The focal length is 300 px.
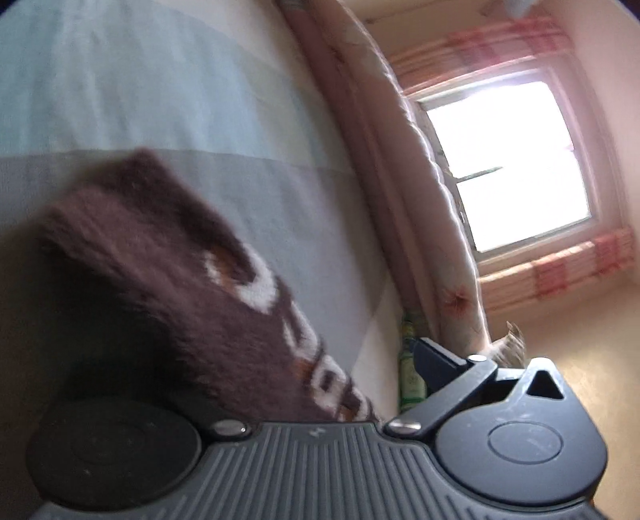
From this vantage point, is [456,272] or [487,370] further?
[456,272]

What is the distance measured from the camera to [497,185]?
6.737ft

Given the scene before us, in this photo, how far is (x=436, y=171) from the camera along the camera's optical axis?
0.631 metres

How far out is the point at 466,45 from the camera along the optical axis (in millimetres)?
1578

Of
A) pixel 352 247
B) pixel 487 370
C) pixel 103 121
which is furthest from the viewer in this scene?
pixel 352 247

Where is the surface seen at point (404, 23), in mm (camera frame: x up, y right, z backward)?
(1854, 650, -1634)

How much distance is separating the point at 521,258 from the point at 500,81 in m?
1.470

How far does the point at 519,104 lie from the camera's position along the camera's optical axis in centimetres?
177.4

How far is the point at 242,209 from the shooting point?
20.9 cm

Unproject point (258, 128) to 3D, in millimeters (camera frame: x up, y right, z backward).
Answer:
(138, -60, -271)

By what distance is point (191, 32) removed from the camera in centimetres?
19.4

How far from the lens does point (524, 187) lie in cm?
196.9

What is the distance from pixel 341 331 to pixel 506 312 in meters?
2.406

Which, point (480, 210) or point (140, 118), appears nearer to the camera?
point (140, 118)

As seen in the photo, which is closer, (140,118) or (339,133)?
(140,118)

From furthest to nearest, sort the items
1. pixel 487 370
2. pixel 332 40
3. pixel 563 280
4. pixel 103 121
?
1. pixel 563 280
2. pixel 332 40
3. pixel 103 121
4. pixel 487 370

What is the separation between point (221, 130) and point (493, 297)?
2.415 meters

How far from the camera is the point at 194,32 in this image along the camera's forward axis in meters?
0.198

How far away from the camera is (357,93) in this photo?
628 mm

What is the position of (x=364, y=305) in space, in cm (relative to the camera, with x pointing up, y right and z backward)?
(-5.3, 6.4, -41.6)

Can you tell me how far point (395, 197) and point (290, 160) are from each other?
39.2cm

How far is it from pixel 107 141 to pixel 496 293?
2.493 metres

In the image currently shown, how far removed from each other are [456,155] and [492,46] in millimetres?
1001
